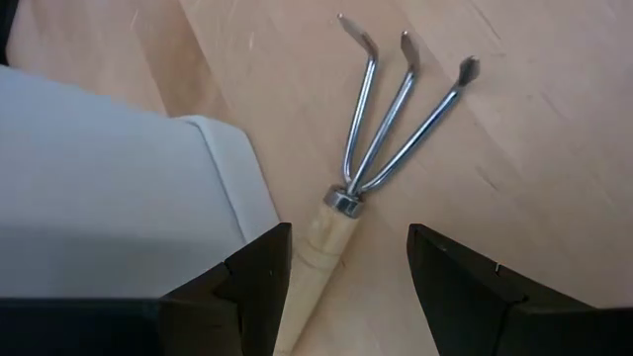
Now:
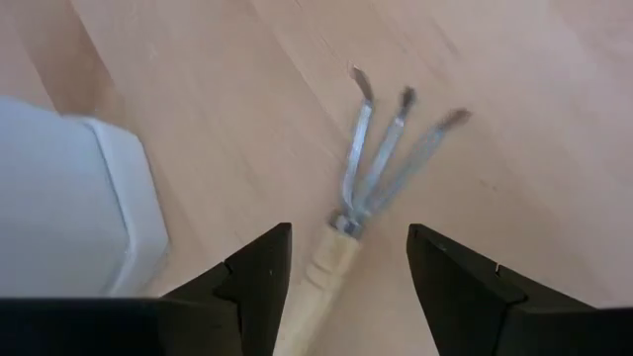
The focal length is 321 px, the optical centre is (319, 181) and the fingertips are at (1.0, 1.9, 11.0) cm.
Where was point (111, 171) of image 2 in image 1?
[219, 169]
